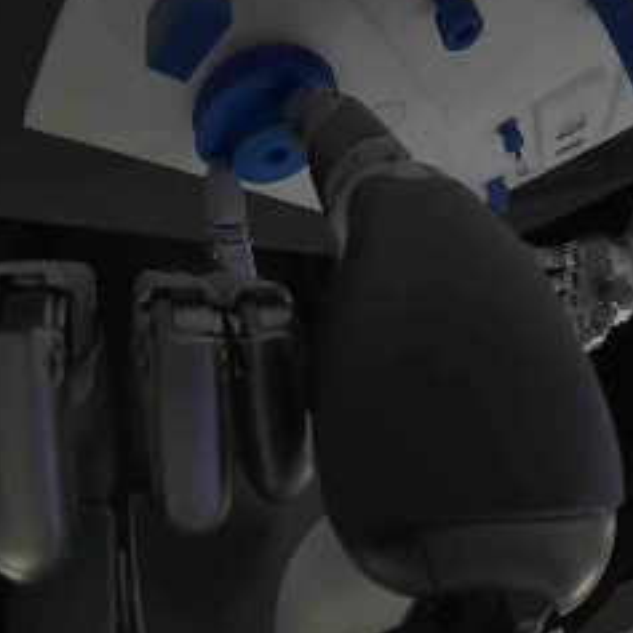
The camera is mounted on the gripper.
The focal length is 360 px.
Q1. How much more distant than the small blue block at 190,4 is the spot at pixel 562,126 in centimetres? Answer in JSON.
A1. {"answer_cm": 14.5}

Q2. Would the spot at pixel 383,6 be farther from the viewpoint than the spot at pixel 450,68? Answer in JSON.
A2. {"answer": false}

Q3. how much further is the spot at pixel 524,215 than the spot at pixel 177,89 from the cam
Answer in centimetres. Answer in JSON.
A3. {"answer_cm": 37.2}

